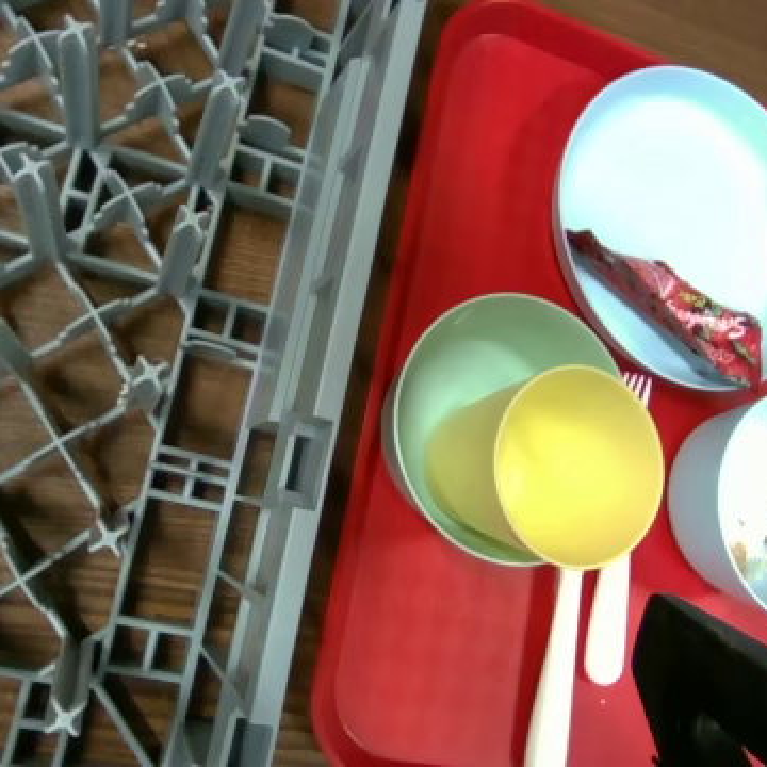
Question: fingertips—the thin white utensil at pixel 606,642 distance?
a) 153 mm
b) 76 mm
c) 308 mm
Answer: c)

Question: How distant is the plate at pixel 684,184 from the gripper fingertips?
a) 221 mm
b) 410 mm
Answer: b)

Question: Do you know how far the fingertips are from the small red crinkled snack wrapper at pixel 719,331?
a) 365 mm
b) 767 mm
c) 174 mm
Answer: a)

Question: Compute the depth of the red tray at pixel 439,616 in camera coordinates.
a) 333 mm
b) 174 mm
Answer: a)

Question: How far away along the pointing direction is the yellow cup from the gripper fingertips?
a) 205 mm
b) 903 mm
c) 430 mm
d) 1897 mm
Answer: a)

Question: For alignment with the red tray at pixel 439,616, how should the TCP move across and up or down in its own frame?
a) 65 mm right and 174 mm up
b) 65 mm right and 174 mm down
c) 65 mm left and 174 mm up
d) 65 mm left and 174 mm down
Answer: b)

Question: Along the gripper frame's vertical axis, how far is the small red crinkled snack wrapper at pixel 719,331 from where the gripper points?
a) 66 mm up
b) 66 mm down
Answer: b)

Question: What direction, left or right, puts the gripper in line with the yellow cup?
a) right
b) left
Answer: a)

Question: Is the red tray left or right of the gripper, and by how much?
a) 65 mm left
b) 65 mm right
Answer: b)

